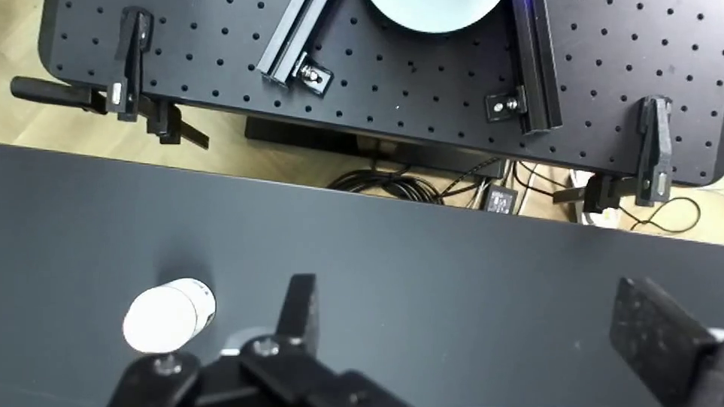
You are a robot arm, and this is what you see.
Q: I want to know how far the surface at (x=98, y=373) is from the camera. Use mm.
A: Roughly 540 millimeters.
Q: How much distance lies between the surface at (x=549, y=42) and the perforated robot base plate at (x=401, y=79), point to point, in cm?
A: I get 14.2 centimeters.
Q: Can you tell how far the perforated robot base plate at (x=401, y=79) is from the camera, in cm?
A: Roughly 54.5 centimeters.
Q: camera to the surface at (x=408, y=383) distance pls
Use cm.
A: Looks like 54.1 centimeters.
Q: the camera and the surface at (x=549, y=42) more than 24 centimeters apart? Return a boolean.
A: True
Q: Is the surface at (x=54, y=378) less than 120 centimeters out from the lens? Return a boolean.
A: True
